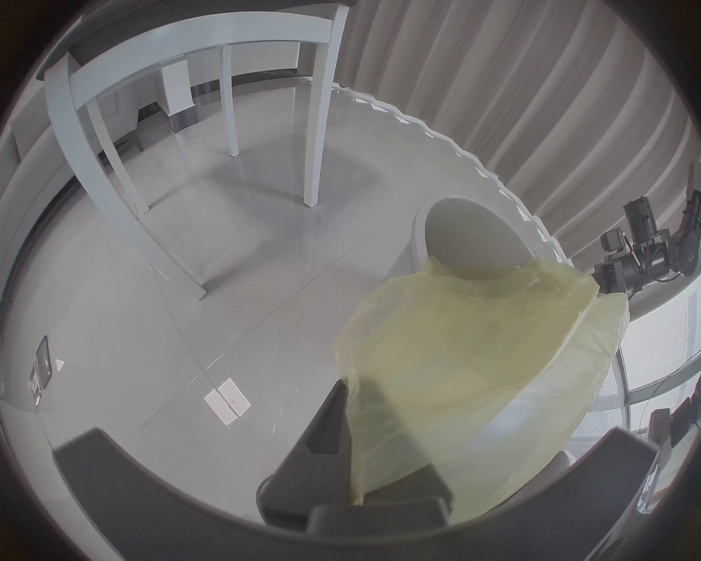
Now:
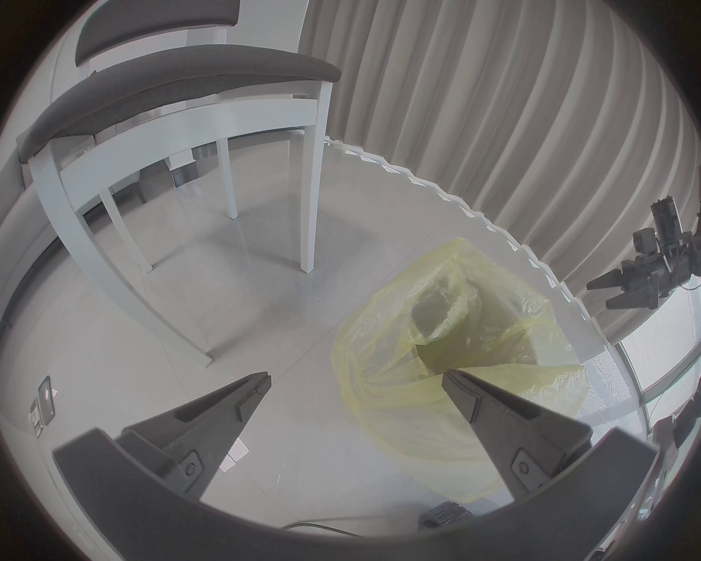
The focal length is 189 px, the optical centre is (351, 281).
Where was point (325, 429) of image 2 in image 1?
[322, 366]
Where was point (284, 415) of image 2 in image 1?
[279, 349]
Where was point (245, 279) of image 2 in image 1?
[244, 212]
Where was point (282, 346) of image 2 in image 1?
[280, 277]
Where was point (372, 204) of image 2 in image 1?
[382, 149]
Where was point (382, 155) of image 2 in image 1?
[395, 105]
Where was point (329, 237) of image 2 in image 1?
[335, 176]
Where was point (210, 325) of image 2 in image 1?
[206, 258]
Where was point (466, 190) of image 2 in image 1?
[482, 148]
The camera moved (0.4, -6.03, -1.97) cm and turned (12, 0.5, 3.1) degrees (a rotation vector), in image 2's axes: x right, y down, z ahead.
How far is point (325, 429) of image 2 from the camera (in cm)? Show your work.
Match in image 1: (322, 366)
Lens distortion: too large to triangulate
Estimated depth ≈ 29.4 cm
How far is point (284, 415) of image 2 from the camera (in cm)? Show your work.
Match in image 1: (279, 349)
Lens distortion: too large to triangulate
Estimated depth ≈ 29.5 cm
